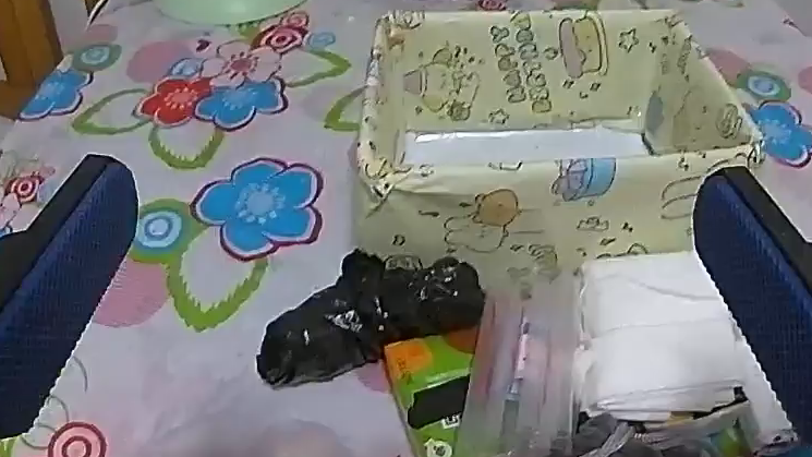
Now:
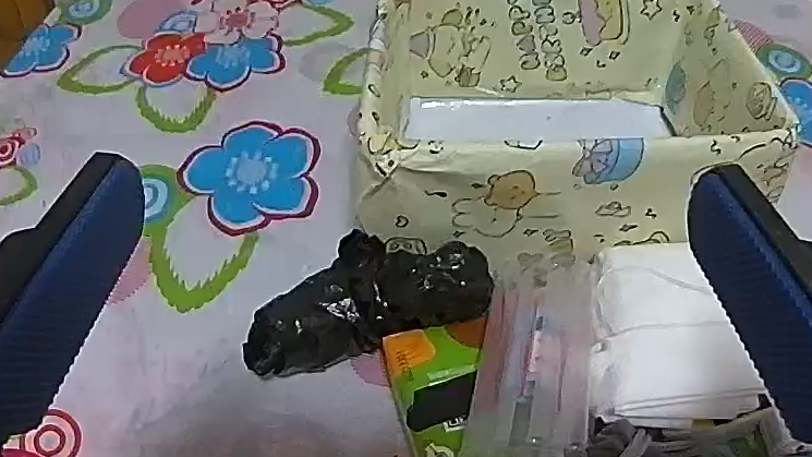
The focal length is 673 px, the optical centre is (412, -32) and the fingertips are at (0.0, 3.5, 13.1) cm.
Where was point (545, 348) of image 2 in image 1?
[532, 349]
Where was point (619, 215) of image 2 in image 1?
[598, 229]
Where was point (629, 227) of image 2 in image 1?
[608, 241]
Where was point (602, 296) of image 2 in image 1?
[584, 302]
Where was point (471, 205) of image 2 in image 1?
[461, 223]
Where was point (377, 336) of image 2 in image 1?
[379, 345]
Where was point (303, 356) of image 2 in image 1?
[312, 365]
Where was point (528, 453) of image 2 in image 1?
[518, 443]
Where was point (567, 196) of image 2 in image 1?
[548, 213]
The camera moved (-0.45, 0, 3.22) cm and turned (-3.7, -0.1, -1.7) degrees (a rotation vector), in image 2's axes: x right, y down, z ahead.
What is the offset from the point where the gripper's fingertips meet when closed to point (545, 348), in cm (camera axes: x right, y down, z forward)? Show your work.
In image 1: (532, 349)
Lens distortion: too large to triangulate
Depth by eye ≈ 22.6 cm
Right of the camera ≈ 5.1 cm
Down from the camera ≈ 14.6 cm
From the fingertips = (right, down, depth) - fingertips = (5.1, 14.6, 22.6) - (0.0, 3.5, 13.1) = (5.1, 11.1, 9.5) cm
If I closed now, would that point be between the fingertips? no
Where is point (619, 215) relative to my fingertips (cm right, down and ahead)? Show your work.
In image 1: (598, 229)
Lens distortion: significant, but it mostly cancels in the depth
Without the rotation = (598, 229) rotated by (3.7, 0.1, 1.7) degrees = (588, 186)
Disparity in x = 588 - 619 = -31 px
Pixels from centre = 588 - 412 = 176 px
Depth = (focal length × move right - pixels from centre × move ahead) / disparity = (673 × (-0.45) - 176 × 3.22) / (-31) = (-302.85 - 566.72) / (-31) = -869.57 / (-31) = 28.1 cm
Right of the camera ≈ 9.4 cm
Down from the camera ≈ 11.2 cm
From the fingertips = (right, down, depth) - fingertips = (9.4, 11.2, 28.1) - (0.0, 3.5, 13.1) = (9.4, 7.7, 15.0) cm
If I closed now, would that point be between the fingertips? no
